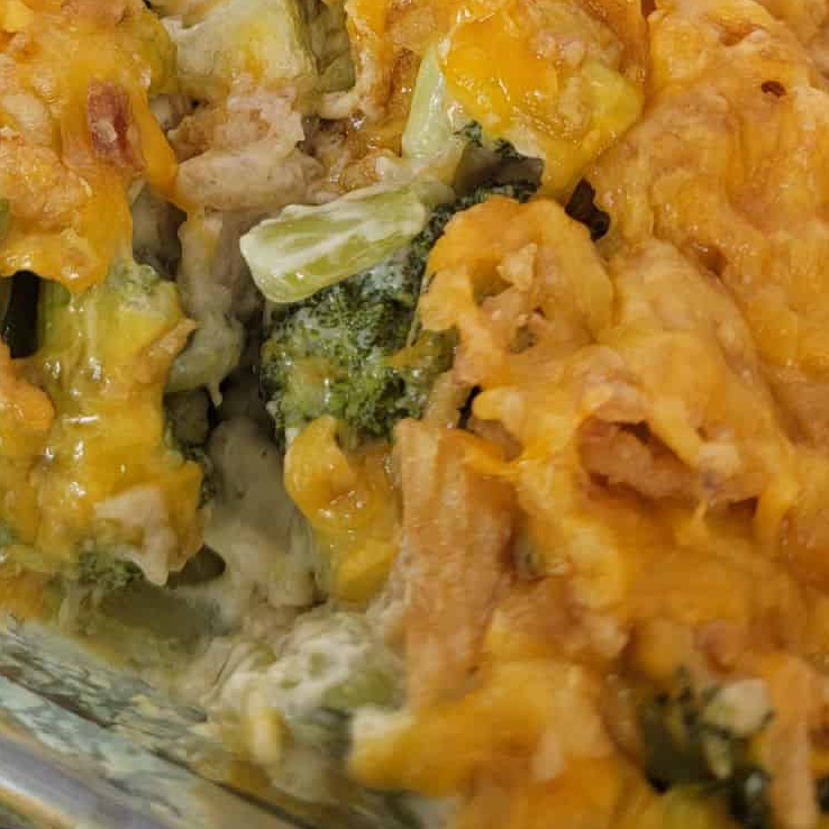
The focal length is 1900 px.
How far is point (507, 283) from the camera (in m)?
0.221
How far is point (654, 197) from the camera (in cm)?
22.7
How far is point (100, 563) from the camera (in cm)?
23.8
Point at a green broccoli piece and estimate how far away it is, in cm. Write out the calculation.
Pixel: (363, 342)
Endpoints: (276, 430), (538, 174)
Span in the image = √((538 - 276)² + (430 - 174)²) = 366 px
Physical span ≈ 4.5 cm
Distance = focal length · physical span / span in the image = 1900 · 4.5 / 366 = 23.4 cm
